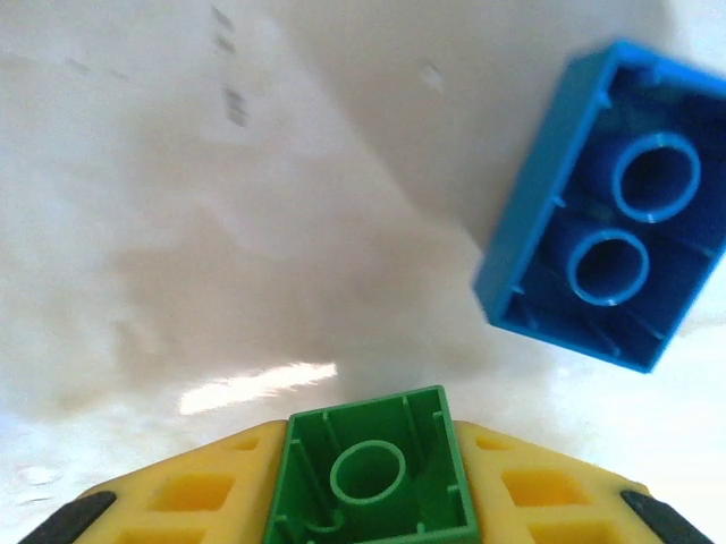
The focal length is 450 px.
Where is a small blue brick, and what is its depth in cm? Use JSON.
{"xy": [608, 240], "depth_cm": 7.8}
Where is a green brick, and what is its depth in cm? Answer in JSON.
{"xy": [371, 469], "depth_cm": 8.8}
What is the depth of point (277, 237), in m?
0.100
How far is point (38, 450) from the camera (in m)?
0.126
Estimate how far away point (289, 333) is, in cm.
10.8
